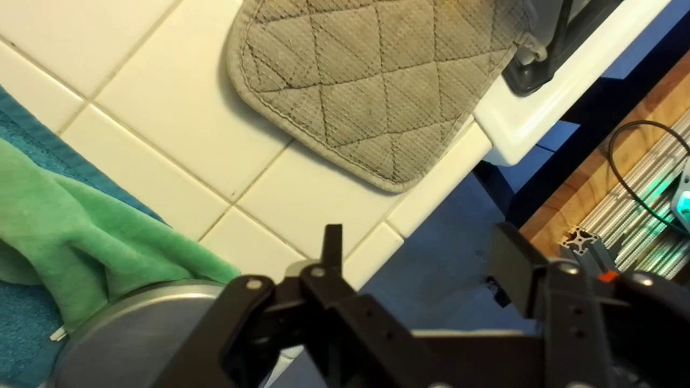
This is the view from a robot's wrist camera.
Work out how far the green cloth at (81, 232) is from the grey-brown quilted pot holder at (360, 81). Roughly is fine.
=> 20cm
How much more distant than the green cloth at (81, 232) is the grey-brown quilted pot holder at (360, 81)? Roughly is fine.
=> 8cm
I'd like the distance from the camera to the spot at (266, 189). Roughly is fine.
=> 31cm
The spot at (39, 244) and the spot at (580, 229): which is further from the camera?
=> the spot at (580, 229)
